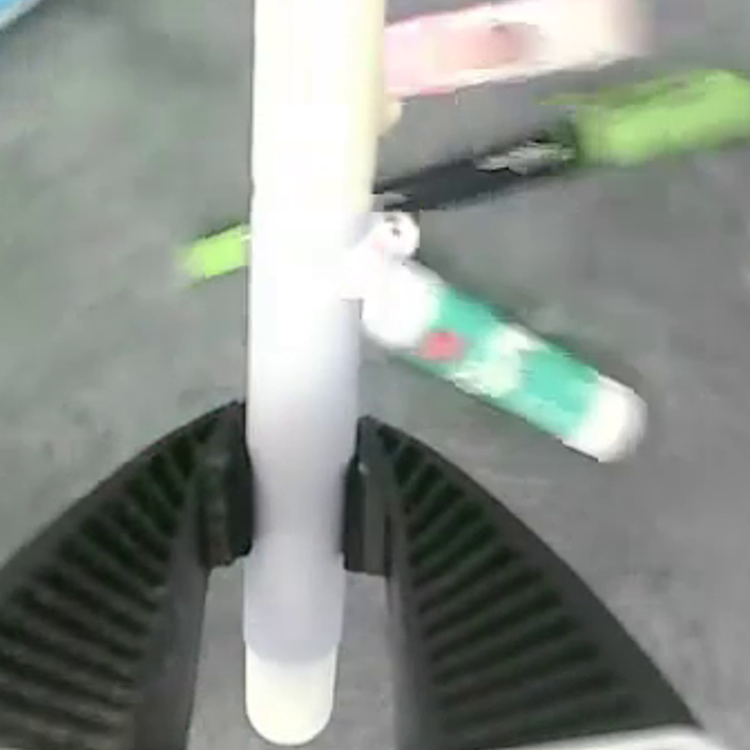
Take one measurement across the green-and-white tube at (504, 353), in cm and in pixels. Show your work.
True size: about 1.9 cm
Edges: (480, 396), (520, 327)
Size in the image = sqrt((520 - 480)^2 + (396 - 327)^2) = 80 px
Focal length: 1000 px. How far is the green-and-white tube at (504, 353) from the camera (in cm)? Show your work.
Distance from the camera = focal length * true size / size in the image = 1000 * 1.9 / 80 = 23.8 cm
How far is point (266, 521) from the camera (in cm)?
12.7
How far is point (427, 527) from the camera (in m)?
0.111
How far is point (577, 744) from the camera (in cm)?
8.0
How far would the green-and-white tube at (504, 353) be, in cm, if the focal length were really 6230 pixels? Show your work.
Distance from the camera = focal length * true size / size in the image = 6230 * 1.9 / 80 = 148.0 cm
